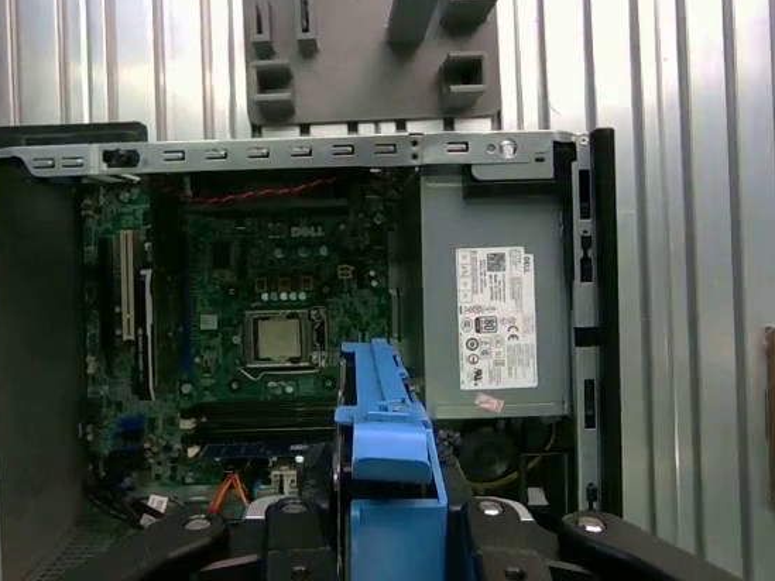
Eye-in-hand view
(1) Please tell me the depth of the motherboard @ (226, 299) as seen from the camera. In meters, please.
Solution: 0.442 meters or so.
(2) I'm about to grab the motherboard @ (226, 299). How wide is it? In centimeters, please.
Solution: I'd put it at 24.1 centimeters.
